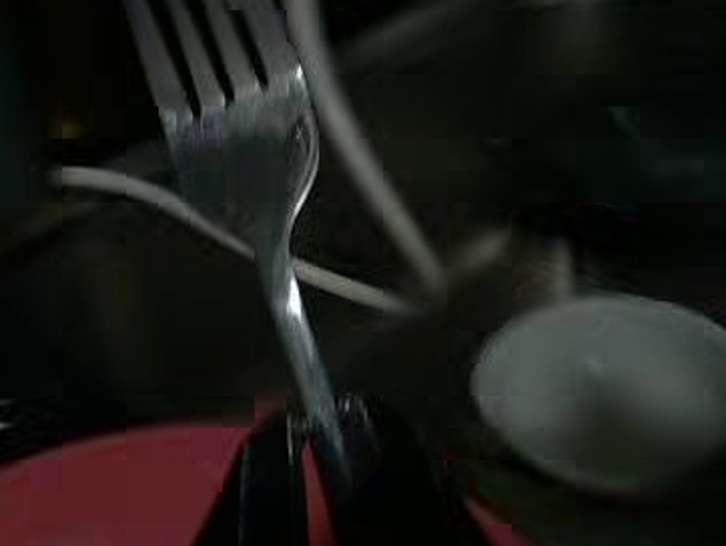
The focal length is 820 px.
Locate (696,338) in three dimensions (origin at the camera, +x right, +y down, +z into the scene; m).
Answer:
(0.197, 0.039, 0.513)

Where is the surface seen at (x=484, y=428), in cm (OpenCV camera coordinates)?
(6.9, 9.1, 48.5)

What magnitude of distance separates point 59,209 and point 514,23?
371 millimetres

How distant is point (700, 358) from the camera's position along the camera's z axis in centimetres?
50.2

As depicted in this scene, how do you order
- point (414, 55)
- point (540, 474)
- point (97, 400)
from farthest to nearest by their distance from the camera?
point (414, 55), point (540, 474), point (97, 400)

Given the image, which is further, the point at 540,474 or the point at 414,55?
the point at 414,55

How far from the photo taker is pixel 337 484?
3.61 inches

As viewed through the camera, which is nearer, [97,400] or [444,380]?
[97,400]

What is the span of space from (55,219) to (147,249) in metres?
0.054

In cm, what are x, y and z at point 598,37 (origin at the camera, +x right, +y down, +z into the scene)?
(17.1, -17.3, 63.0)

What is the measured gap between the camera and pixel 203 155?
0.127 meters

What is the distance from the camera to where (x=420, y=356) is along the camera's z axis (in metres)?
0.535

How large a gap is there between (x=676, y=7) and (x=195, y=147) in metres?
0.554

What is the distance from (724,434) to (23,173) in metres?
0.392

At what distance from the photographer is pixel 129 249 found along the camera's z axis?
1.417 ft

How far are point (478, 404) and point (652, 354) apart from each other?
0.364ft

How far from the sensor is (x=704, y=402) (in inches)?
18.92

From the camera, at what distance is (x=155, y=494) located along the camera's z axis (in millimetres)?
207

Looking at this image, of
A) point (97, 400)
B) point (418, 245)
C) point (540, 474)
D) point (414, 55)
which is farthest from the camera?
point (414, 55)

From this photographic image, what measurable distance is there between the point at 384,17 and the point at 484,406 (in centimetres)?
27.0

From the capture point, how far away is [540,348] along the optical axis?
0.520 metres

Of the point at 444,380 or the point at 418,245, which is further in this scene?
the point at 444,380

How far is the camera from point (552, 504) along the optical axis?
443mm
